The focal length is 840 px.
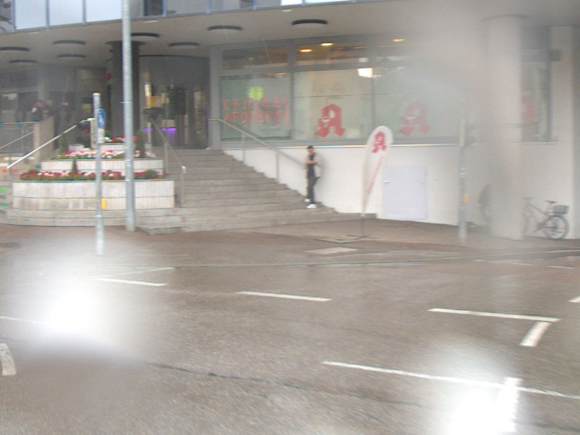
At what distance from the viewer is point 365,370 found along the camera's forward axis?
7175 millimetres

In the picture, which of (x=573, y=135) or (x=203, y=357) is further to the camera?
(x=573, y=135)

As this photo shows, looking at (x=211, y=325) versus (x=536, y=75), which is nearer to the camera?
(x=211, y=325)

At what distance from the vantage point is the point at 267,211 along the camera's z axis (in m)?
23.8

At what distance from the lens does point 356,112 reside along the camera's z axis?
24.7 meters

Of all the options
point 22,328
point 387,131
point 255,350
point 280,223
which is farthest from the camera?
point 280,223

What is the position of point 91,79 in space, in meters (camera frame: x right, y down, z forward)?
(-7.45, -4.94, 31.21)

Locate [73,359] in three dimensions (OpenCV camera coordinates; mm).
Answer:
(-1917, 1199, 7489)

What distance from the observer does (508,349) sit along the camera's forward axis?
7865mm

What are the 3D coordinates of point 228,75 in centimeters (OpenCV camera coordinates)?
(-189, -417, 2588)

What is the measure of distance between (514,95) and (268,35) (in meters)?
6.96

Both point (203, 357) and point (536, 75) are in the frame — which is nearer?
point (203, 357)

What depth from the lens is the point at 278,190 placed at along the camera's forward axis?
2499 centimetres

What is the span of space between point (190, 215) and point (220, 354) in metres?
15.1

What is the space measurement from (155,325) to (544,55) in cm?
1745

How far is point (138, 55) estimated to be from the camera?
81.8 feet

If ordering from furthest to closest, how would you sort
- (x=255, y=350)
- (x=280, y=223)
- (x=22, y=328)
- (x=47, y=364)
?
(x=280, y=223)
(x=22, y=328)
(x=255, y=350)
(x=47, y=364)

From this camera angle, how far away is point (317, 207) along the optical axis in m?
24.7

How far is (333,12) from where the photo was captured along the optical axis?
20.1 m

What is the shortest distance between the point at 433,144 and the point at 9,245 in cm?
1188

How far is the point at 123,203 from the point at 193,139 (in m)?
7.00

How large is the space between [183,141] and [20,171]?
591 cm

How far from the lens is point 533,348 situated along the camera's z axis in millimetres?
7913
